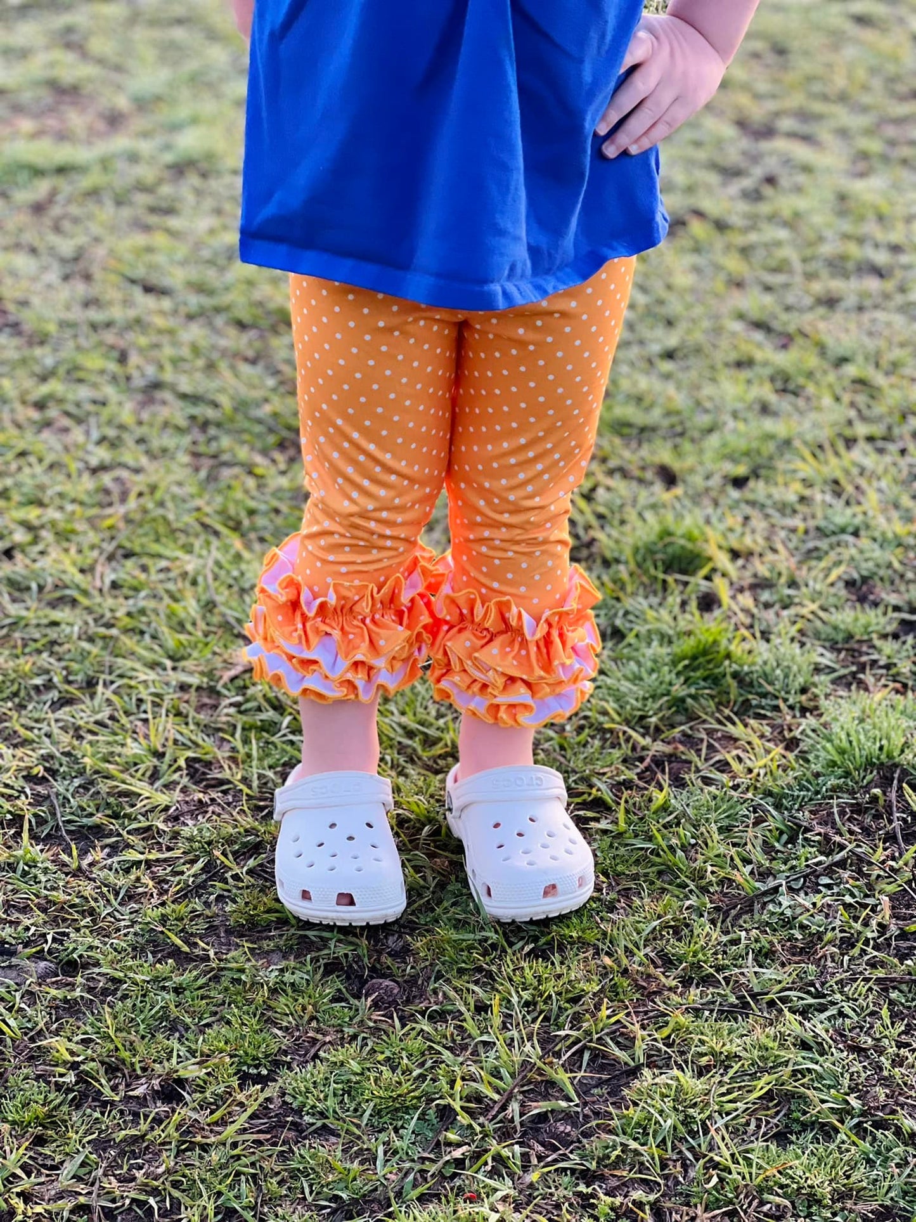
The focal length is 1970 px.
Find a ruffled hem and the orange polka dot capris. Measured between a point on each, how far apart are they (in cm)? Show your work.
Ruffled hem: at (338, 630), depth ~ 119.3 cm
Orange polka dot capris: at (393, 478), depth ~ 116.0 cm
Difference in the image plane ~ 9.6 cm
Depth difference = 119.3 - 116.0 = 3.3 cm
Total distance = sqrt(difference in the image plane**2 + depth difference**2) = sqrt(9.6**2 + 3.3**2) = 10.2 cm
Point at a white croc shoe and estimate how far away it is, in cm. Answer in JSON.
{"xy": [519, 842], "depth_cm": 122.9}
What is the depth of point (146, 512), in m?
1.58
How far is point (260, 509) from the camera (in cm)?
159.2
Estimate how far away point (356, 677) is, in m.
1.20
